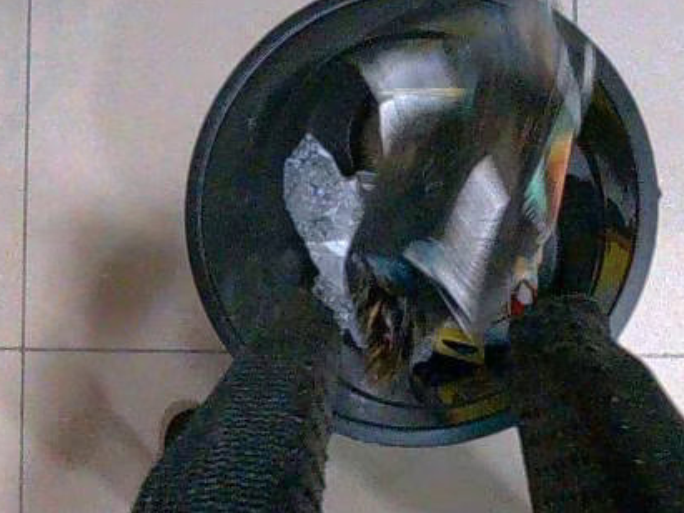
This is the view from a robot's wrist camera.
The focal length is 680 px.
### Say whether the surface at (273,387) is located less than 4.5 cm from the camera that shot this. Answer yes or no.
no

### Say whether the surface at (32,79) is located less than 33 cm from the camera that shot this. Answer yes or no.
no

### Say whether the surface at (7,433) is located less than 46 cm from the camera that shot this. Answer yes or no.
no

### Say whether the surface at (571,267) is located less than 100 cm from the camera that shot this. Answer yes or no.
yes

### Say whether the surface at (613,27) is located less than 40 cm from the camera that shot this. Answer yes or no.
no

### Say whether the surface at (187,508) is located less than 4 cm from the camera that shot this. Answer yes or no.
no

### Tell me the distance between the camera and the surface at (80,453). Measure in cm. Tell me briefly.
69.2 cm.

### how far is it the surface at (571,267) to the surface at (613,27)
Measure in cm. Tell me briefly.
I'd say 25.7 cm.

